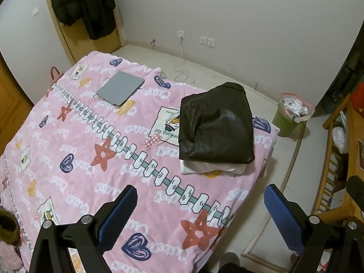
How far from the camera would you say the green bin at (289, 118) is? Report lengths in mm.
1036 millimeters

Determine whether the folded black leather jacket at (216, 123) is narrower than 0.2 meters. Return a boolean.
false

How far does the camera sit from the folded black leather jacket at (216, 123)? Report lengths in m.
0.603 meters

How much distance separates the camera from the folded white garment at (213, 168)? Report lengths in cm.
62.7 centimeters

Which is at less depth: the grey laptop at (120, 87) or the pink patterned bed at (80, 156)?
the pink patterned bed

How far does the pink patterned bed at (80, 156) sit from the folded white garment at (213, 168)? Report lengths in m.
0.676 meters

